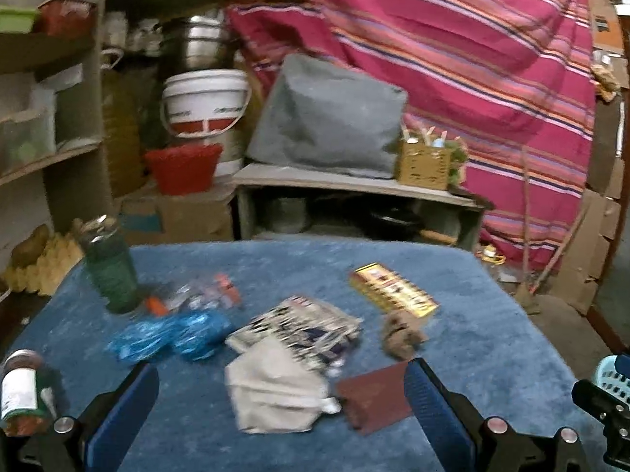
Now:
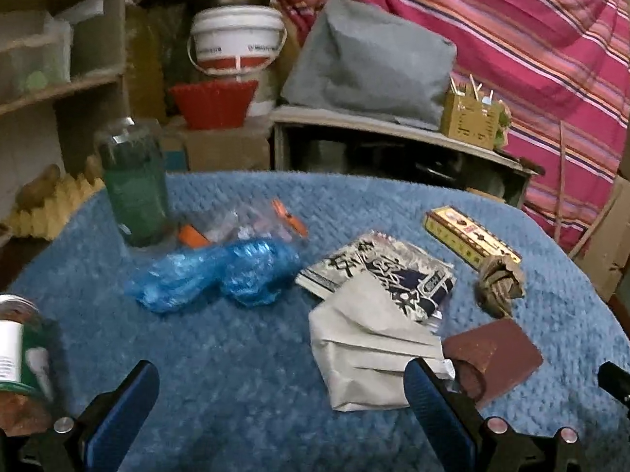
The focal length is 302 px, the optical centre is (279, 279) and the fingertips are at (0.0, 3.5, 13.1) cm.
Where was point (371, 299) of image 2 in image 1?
[273, 355]
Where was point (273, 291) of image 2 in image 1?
[211, 348]
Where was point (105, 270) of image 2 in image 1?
[91, 331]
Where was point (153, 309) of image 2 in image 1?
[126, 362]
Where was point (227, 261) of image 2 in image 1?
[177, 329]
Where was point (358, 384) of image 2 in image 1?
[255, 415]
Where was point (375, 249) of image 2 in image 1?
[289, 313]
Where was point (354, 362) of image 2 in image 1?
[255, 400]
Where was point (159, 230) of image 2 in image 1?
[130, 302]
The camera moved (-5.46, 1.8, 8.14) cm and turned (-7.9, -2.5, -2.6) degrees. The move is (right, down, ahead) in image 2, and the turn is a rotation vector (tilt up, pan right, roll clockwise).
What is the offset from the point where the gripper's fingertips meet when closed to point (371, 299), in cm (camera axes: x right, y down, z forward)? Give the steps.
Same point in image 1: (273, 355)
Lens distortion: small
Without the rotation = (273, 355) rotated by (7.9, 2.5, 2.6) degrees = (284, 312)
Disparity in x = 284 − 371 = -87 px
Pixels from centre = 284 − 279 = 5 px
Depth = (focal length × move right − pixels from centre × move ahead) / disparity = (302 × (-5.46) − 5 × 8.14) / (-87) = (-1648.92 − 40.7) / (-87) = -1689.62 / (-87) = 19.4 cm
Right of the camera ≈ 6.1 cm
Down from the camera ≈ 1.4 cm
From the fingertips = (right, down, depth) − fingertips = (6.1, 1.4, 19.4) − (0.0, 3.5, 13.1) = (6.1, -2.1, 6.3) cm
Between the fingers? no
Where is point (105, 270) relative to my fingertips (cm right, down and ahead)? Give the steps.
Same point in image 1: (91, 331)
Lens distortion: too large to triangulate
Estimated depth ≈ 24.9 cm
Right of the camera ≈ -16.4 cm
Down from the camera ≈ -0.8 cm
From the fingertips = (right, down, depth) − fingertips = (-16.4, -0.8, 24.9) − (0.0, 3.5, 13.1) = (-16.4, -4.3, 11.8) cm
Between the fingers? no
